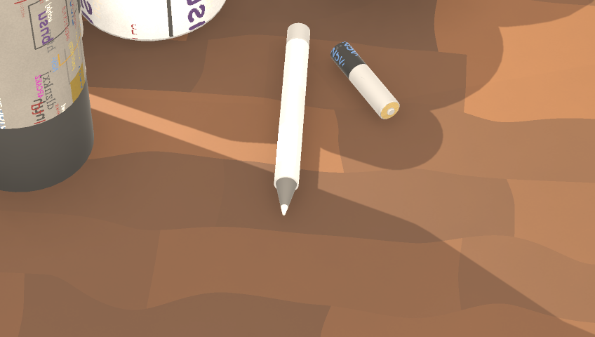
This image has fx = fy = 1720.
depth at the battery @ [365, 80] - 0.771 m.
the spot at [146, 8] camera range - 0.781 m.
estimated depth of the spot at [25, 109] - 0.703 m.
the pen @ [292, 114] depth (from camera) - 0.757 m.
